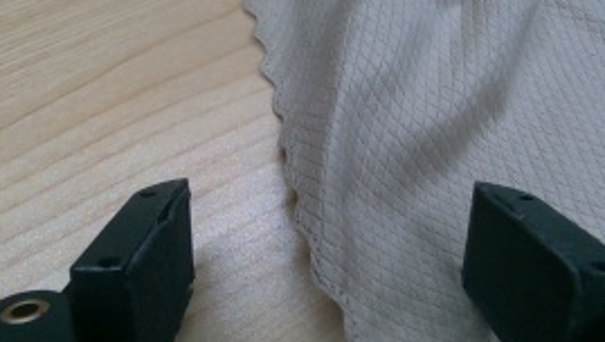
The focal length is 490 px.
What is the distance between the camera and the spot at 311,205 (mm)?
99 millimetres

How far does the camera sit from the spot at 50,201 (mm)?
114 millimetres

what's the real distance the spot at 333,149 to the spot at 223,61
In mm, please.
55 millimetres

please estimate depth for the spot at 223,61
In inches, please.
5.5 inches

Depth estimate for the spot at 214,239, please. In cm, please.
11.0 centimetres

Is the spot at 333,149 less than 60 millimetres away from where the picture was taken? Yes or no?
No

